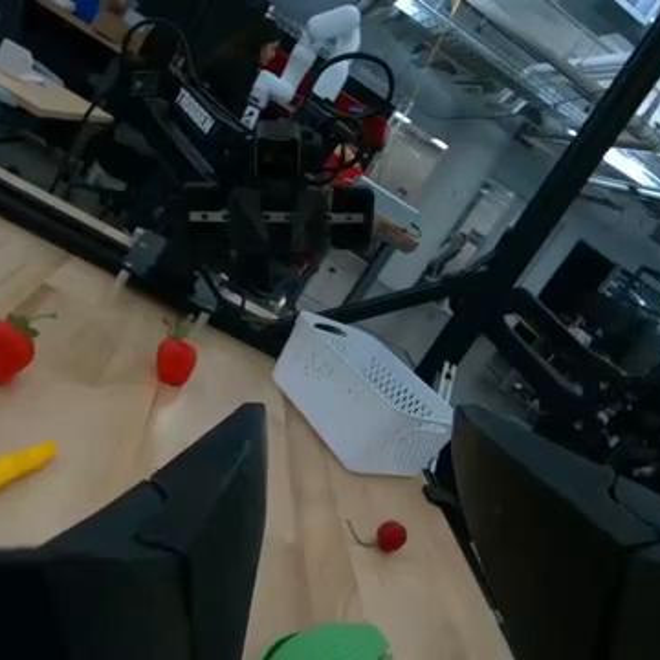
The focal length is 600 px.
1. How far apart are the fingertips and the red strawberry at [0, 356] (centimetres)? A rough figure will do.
37
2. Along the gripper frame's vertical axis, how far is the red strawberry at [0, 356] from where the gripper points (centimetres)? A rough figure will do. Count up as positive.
-10
